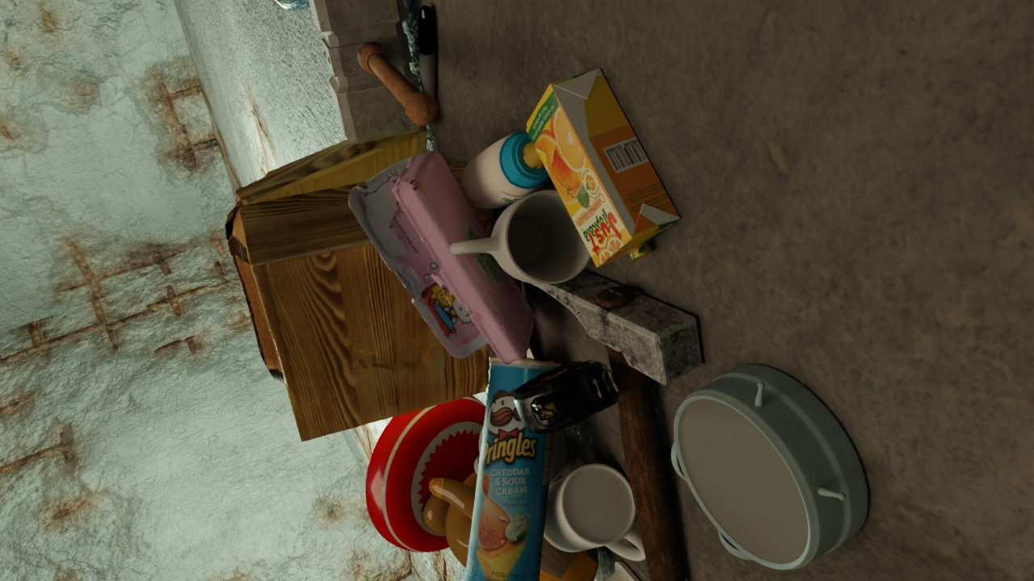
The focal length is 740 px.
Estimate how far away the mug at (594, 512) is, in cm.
72.3
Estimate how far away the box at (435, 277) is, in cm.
66.8
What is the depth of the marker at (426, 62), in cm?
73.7
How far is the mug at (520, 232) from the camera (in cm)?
59.7
